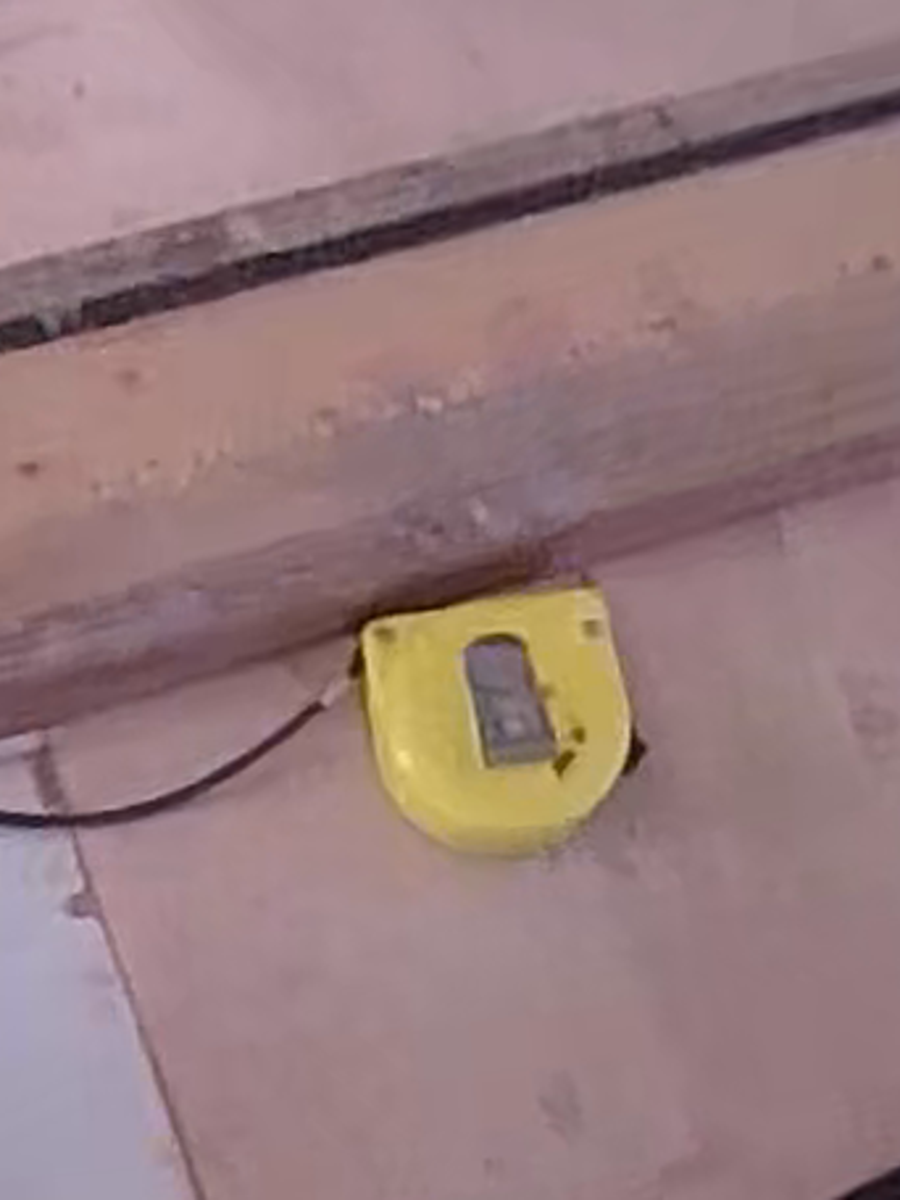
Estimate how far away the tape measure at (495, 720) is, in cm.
55.3
